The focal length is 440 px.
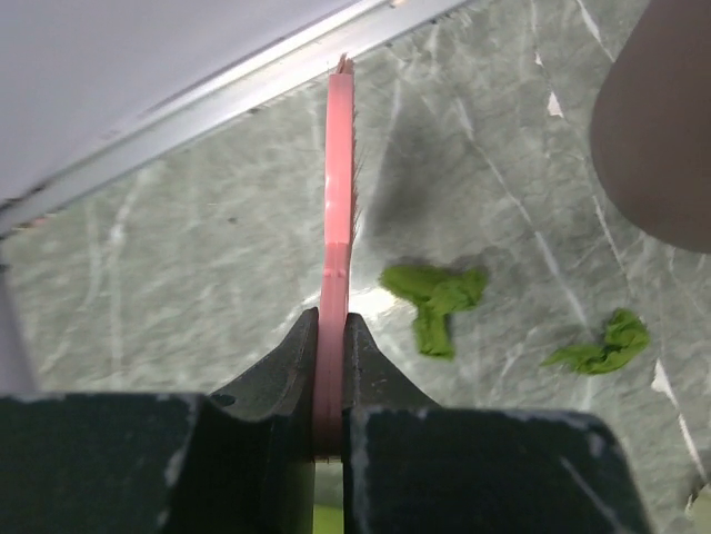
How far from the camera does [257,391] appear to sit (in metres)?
0.078

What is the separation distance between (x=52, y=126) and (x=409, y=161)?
1.051 ft

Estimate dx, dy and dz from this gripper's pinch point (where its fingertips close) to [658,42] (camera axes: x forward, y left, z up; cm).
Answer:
(1.4, -12.1, 10.4)

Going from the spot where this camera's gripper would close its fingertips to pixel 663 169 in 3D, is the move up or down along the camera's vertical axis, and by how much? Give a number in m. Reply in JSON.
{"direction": "up", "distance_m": 0.063}

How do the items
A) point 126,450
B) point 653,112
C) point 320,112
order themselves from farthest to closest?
point 320,112 → point 653,112 → point 126,450

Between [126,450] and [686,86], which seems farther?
[686,86]

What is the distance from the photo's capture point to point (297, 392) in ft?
0.261

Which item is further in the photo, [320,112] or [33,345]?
[33,345]

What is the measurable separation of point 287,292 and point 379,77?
178 mm

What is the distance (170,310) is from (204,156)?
135mm

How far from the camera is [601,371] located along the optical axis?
0.930ft

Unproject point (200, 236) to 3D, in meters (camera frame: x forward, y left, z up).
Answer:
(0.365, 0.129, 0.028)

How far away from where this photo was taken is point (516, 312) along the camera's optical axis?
30.3 centimetres

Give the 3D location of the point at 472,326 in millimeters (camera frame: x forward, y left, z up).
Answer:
(311, -85, -40)

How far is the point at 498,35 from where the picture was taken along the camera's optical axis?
0.303 metres

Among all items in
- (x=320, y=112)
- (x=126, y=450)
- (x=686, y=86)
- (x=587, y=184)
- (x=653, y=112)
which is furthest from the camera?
(x=320, y=112)

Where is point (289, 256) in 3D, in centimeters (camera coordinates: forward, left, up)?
(34.5, 5.1, 1.1)

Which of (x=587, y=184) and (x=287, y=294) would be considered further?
(x=287, y=294)

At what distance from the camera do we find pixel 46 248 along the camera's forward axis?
407 millimetres

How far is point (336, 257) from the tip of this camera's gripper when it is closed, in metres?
0.022

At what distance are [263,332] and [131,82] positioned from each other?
0.786 ft

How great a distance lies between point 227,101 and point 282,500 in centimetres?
35.2

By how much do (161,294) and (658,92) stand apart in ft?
1.196

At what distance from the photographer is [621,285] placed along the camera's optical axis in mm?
286

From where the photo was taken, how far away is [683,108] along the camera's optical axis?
0.158 m

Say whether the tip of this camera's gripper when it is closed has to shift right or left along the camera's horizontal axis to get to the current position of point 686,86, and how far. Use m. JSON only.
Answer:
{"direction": "right", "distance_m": 0.123}

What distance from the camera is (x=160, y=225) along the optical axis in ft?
1.229
